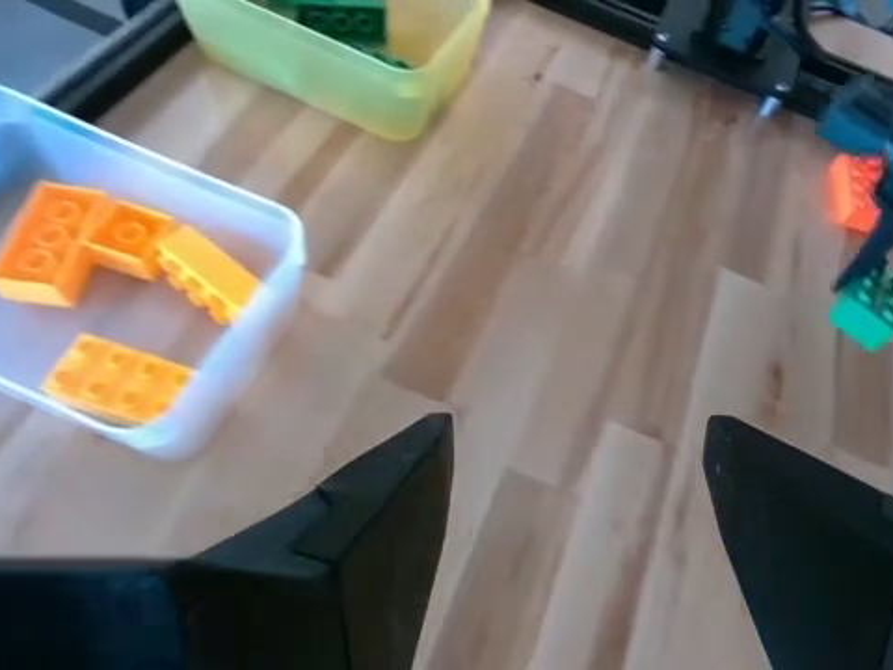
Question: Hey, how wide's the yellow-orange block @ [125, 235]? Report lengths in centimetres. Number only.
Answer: 3.4

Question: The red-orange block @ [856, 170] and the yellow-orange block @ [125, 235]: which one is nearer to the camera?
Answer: yellow-orange block

